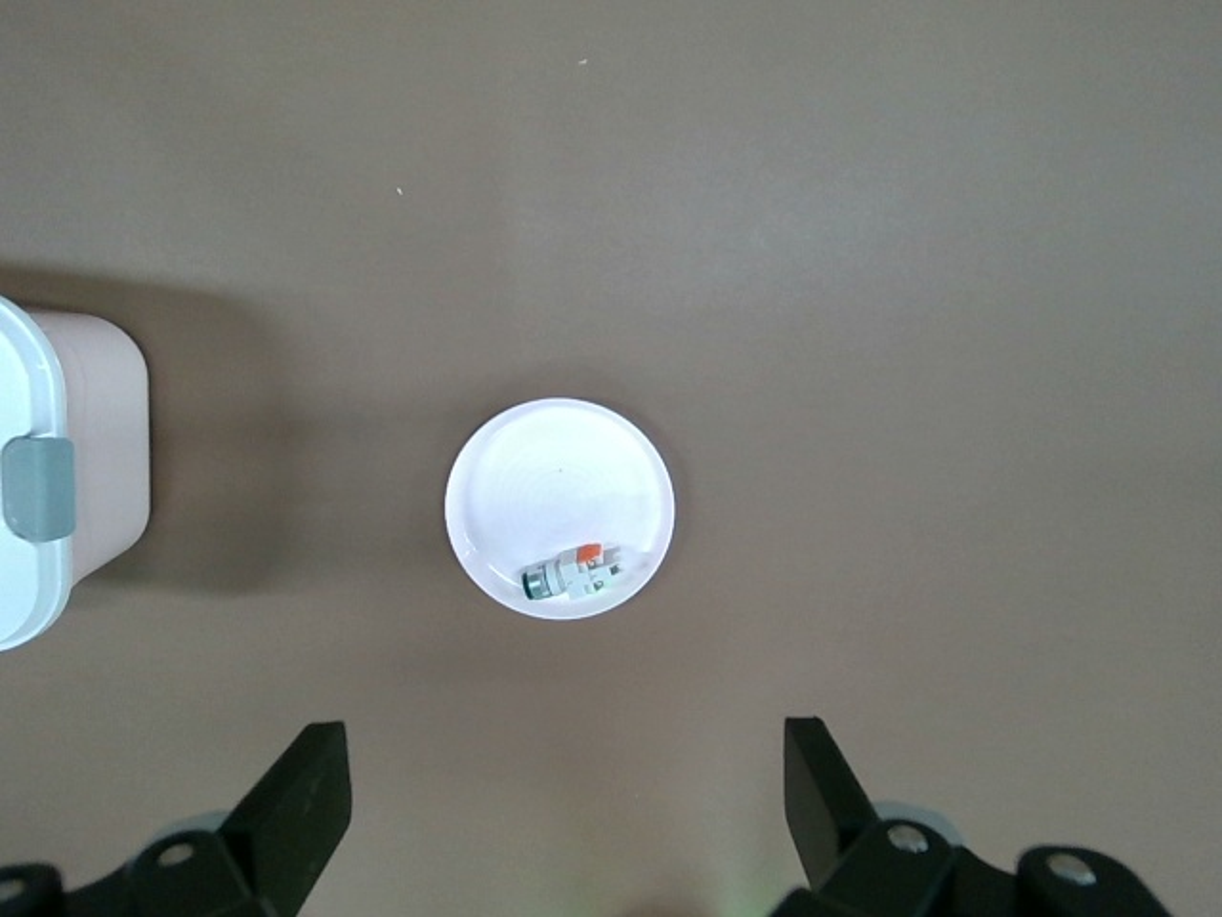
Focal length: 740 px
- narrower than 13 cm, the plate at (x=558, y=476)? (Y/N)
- N
